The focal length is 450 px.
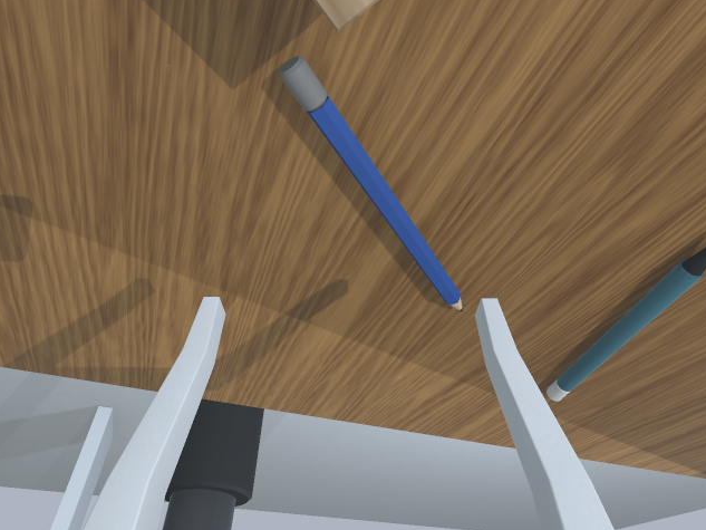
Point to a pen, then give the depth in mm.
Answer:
[632,321], 216 mm

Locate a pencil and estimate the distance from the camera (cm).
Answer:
(365, 172), 14.9 cm

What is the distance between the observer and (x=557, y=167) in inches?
6.17

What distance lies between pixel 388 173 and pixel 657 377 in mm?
235

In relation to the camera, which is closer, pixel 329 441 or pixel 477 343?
pixel 477 343

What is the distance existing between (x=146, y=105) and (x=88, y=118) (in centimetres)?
2.1

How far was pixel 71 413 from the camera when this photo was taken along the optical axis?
2437 millimetres

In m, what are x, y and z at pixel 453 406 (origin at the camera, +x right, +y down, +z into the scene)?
(0.070, 0.099, 0.311)

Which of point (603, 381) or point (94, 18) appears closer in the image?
point (94, 18)

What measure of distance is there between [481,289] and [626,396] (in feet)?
0.552

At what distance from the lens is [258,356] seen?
0.850 ft

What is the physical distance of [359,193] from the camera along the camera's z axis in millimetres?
166

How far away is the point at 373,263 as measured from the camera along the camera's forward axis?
196 mm

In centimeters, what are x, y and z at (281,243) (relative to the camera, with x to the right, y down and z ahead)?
(-3.0, -0.9, 18.7)

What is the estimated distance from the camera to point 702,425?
0.335 metres

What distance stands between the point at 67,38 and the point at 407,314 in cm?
17.2

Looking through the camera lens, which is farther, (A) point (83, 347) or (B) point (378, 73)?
(A) point (83, 347)

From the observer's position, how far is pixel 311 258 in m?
0.194

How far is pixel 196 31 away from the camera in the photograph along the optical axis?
0.403 feet
